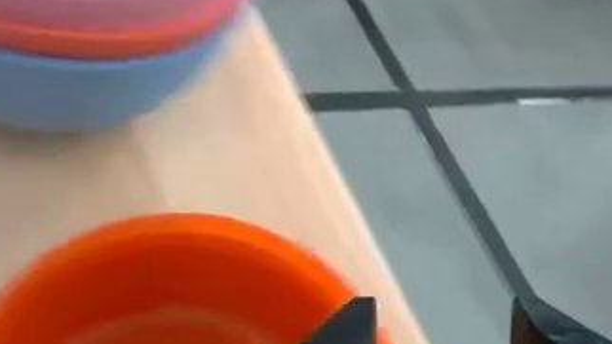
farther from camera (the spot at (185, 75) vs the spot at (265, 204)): The spot at (265, 204).
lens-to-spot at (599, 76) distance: 95.6 in.
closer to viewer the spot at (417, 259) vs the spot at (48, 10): The spot at (48, 10).
